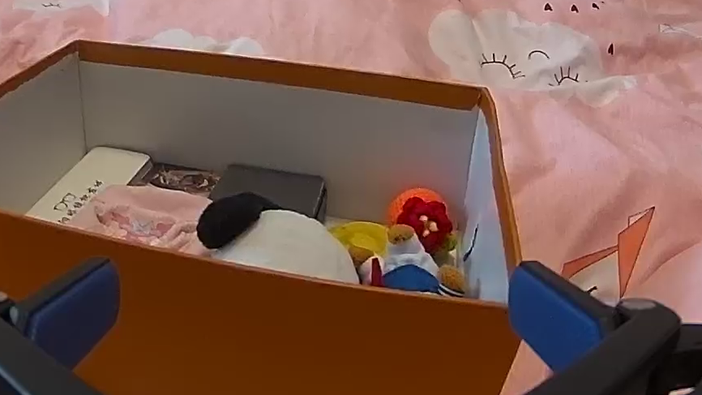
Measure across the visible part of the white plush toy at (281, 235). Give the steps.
Actual span ≈ 7.5 cm
Endpoints: (197, 220), (345, 247)
Span in the image = sqrt((345 - 197)^2 + (247 - 220)^2) = 150 px
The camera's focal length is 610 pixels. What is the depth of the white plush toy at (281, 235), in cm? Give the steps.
Depth = focal length * actual span / span in the image = 610 * 7.5 / 150 = 30.5 cm
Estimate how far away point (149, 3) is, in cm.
59.2
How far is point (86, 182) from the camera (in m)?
0.408
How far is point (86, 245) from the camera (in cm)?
21.6
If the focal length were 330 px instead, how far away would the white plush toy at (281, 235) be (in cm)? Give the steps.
Depth = focal length * actual span / span in the image = 330 * 7.5 / 150 = 16.5 cm
